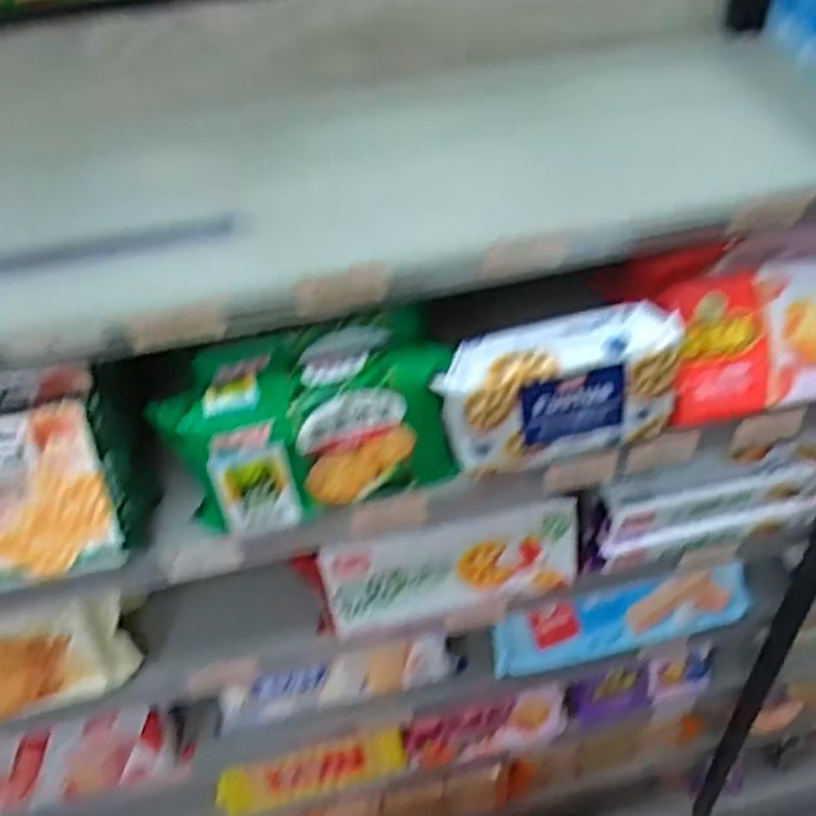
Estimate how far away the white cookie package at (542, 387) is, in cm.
61.4
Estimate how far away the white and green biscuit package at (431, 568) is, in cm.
74.0
